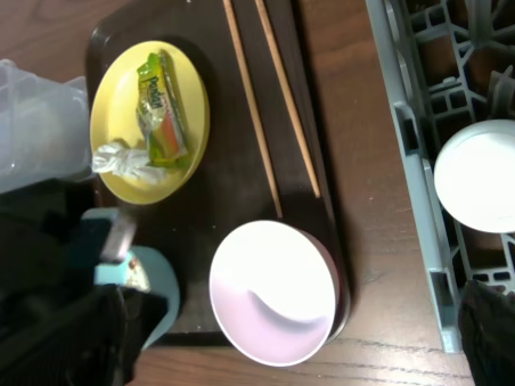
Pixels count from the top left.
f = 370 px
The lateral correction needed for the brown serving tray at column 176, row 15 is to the left.
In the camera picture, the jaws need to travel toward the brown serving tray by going up.
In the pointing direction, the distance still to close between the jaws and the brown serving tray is 387 millimetres.
